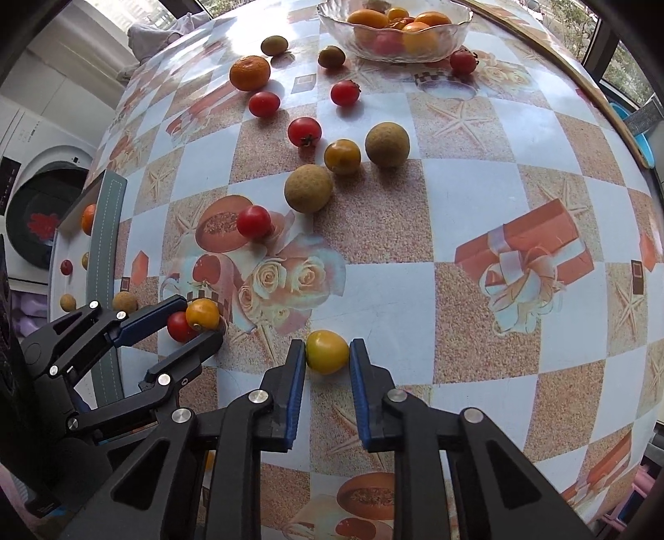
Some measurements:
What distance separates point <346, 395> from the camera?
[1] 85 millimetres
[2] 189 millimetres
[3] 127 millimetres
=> 3
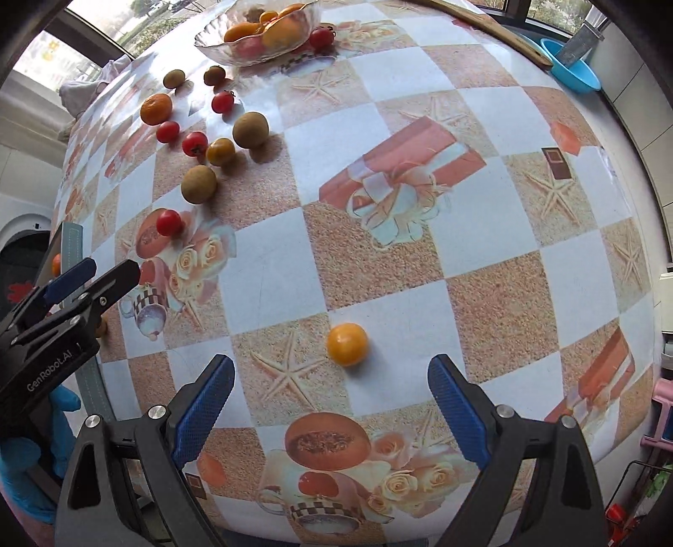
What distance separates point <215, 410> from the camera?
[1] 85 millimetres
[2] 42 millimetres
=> 1
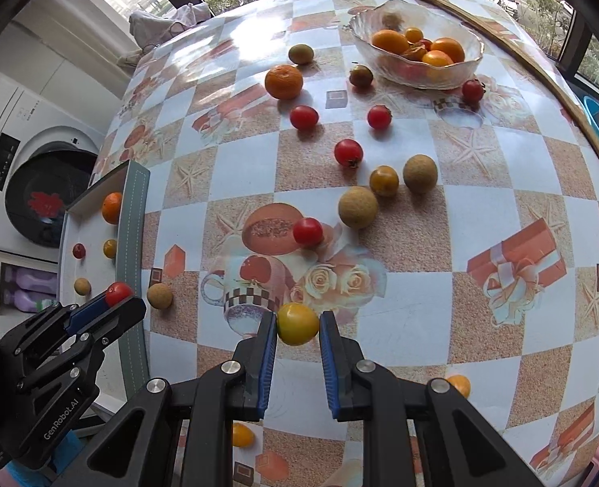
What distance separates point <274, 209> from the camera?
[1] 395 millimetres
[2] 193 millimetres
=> 2
